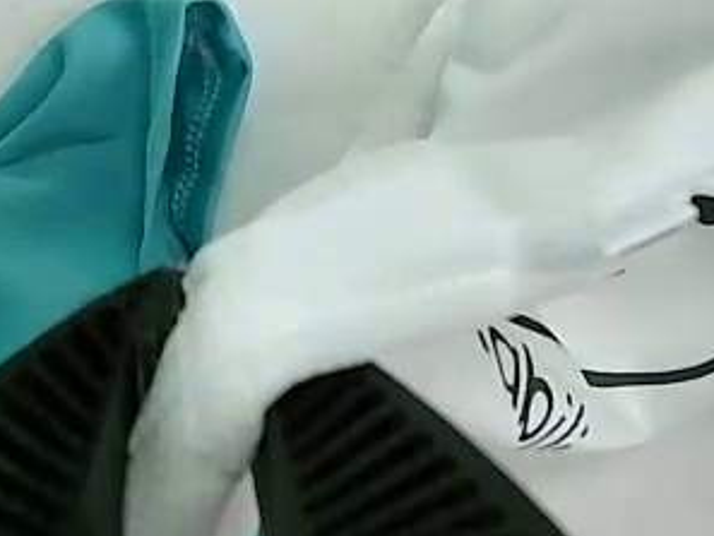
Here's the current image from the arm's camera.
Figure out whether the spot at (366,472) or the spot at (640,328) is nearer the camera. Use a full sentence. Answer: Between the spot at (640,328) and the spot at (366,472), the one that comes first in depth is the spot at (366,472).
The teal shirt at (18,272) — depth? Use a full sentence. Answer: In this image, the depth of the teal shirt at (18,272) is roughly 24.9 cm.
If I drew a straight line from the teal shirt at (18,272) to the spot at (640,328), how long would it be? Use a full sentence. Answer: The distance from the teal shirt at (18,272) to the spot at (640,328) is 14.2 cm.
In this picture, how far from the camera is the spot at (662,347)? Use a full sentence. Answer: The photo places the spot at (662,347) at a depth of 25.8 cm.
